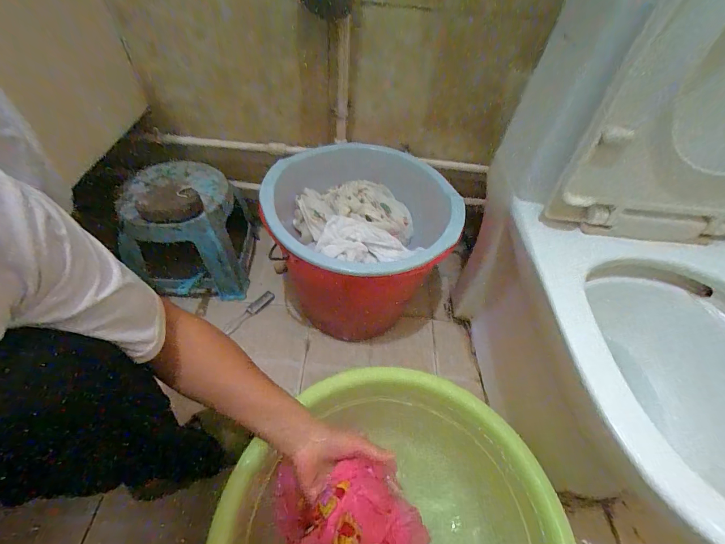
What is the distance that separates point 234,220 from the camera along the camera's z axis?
767mm

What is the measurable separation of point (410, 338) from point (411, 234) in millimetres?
250

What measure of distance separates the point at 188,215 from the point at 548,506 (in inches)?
31.01

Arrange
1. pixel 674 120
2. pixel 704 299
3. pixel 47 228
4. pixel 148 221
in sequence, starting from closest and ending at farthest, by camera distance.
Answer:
pixel 47 228 → pixel 674 120 → pixel 704 299 → pixel 148 221

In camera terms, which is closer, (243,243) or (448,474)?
(448,474)

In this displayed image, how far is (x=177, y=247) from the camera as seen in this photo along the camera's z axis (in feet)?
2.317

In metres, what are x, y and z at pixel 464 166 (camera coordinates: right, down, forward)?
(0.244, -0.252, 0.790)

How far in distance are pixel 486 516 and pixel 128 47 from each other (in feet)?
3.666

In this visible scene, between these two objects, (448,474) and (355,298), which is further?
(355,298)

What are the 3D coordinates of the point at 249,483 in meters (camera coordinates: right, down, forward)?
(-0.157, 0.293, 0.459)

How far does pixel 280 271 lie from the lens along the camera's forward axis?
876 mm

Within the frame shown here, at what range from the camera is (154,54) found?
2.339ft

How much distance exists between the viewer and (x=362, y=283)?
840 mm

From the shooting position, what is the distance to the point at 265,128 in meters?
0.782

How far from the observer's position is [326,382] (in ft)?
1.782

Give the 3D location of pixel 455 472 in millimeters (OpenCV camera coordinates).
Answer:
(152, 330, 546)

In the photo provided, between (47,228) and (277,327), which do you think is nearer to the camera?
(47,228)

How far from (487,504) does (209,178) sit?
0.821 m

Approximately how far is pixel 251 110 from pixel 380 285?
0.506 m

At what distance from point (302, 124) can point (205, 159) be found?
256 mm

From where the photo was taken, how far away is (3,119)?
352 millimetres

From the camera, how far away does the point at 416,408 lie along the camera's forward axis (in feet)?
1.856

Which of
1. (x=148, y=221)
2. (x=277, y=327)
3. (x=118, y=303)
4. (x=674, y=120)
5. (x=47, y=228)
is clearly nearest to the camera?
(x=47, y=228)
